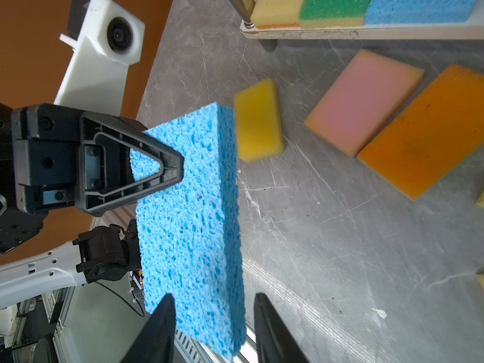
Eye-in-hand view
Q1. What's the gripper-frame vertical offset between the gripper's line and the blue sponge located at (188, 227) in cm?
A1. Up by 1.1 cm

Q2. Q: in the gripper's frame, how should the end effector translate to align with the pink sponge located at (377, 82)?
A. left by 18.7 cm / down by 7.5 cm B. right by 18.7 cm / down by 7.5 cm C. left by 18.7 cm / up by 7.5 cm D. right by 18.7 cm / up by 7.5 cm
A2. D

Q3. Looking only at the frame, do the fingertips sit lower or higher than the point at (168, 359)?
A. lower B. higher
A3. B

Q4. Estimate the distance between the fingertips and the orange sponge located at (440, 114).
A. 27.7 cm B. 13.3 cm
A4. A

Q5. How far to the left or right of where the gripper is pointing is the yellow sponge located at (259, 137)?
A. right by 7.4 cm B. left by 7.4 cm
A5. A

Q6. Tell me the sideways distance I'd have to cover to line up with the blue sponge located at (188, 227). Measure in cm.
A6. Left by 1.3 cm

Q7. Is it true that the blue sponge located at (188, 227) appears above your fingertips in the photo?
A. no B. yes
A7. B

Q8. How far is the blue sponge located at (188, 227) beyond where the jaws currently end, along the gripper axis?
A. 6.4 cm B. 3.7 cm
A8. B

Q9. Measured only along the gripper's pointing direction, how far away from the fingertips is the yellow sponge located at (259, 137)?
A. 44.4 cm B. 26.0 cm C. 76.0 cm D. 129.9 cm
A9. B

